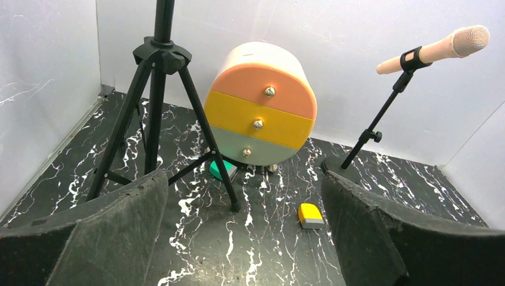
Query: By how much should the gripper move forward to bring its tips level with the tripod at [156, 119]? (in cm)
Result: 18.0 cm ahead.
Query: Sideways distance, fingertips to the tripod at [156, 119]? (in cm)
Result: Roughly 12.8 cm to the left.
